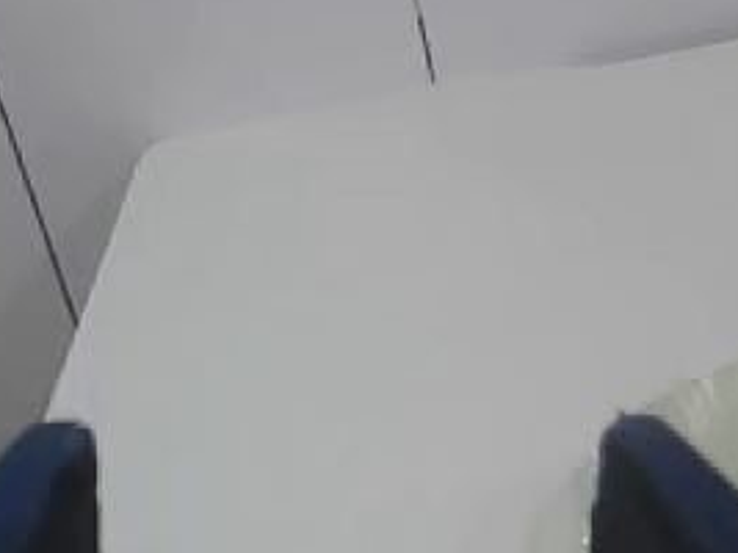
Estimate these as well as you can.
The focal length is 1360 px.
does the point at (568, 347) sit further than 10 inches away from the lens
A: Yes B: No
A: Yes
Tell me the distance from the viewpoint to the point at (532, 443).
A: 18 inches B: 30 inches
B: 30 inches
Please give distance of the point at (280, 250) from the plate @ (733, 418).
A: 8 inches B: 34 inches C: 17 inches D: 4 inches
C: 17 inches
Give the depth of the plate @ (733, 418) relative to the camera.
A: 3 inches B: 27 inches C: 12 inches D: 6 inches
B: 27 inches
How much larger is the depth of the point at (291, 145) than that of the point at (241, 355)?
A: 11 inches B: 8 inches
A: 11 inches
